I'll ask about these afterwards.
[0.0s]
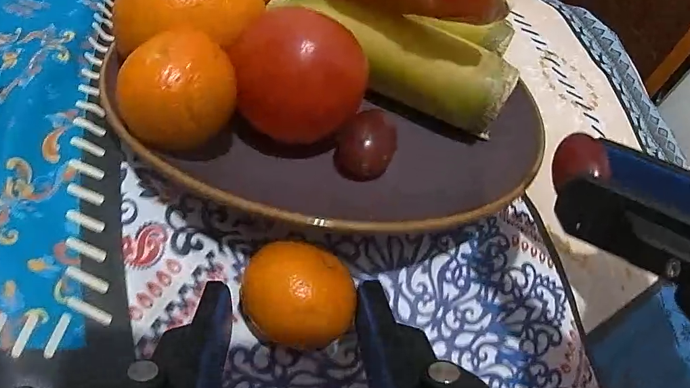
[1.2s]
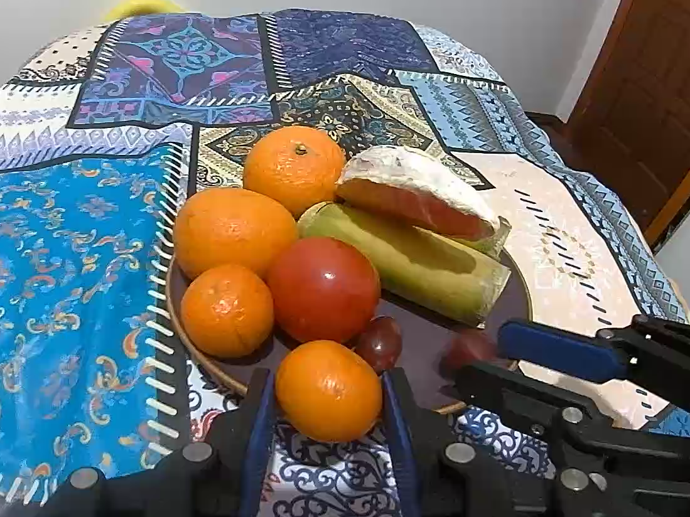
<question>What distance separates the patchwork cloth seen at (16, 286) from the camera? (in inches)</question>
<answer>about 6.5 inches</answer>
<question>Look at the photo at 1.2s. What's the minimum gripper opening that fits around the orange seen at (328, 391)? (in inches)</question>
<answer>about 1.4 inches</answer>
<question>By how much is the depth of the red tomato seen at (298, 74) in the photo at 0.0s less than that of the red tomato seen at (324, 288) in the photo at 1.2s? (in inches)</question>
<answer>1.1 inches</answer>
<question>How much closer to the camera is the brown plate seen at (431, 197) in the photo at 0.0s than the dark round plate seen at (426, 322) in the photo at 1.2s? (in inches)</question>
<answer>2.2 inches</answer>
